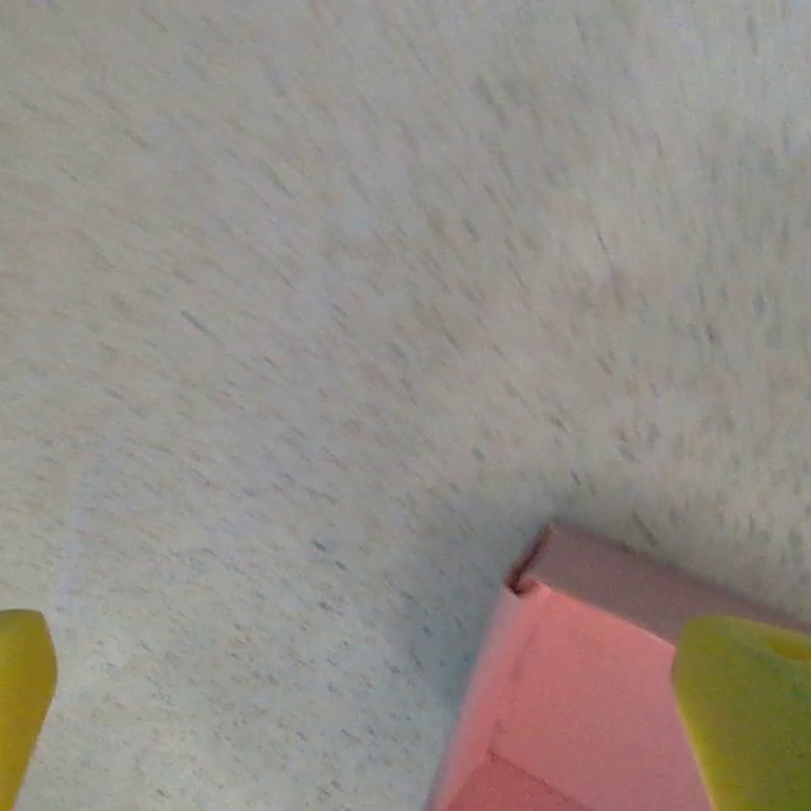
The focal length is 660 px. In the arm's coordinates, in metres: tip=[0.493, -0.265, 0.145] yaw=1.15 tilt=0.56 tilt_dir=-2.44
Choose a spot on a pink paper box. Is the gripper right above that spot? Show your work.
Pink paper box: pixel (571, 725)
Spot straight below the gripper: (571, 430)
Offset right in the image ≈ 0.008 m
Offset up in the image ≈ -0.105 m
Image right, in the arm's axes = (cos(yaw), sin(yaw)) = (cos(1.15), sin(1.15)) = (0.408, 0.913)
Image up, in the arm's axes = (-sin(yaw), cos(yaw)) = (-0.913, 0.408)
Move = offset right · image right + offset up · image up = 0.008 · (0.408, 0.913) + (-0.105) · (-0.913, 0.408) = (0.099, -0.036) m
Target = tip + move = (0.493, -0.265) + (0.099, -0.036) = (0.592, -0.301) m
Length of the move = √(0.099² + (-0.036)²) = 0.105 m
Lined up (within 0.02 m)? 0.105 ≥ 0.02, so no
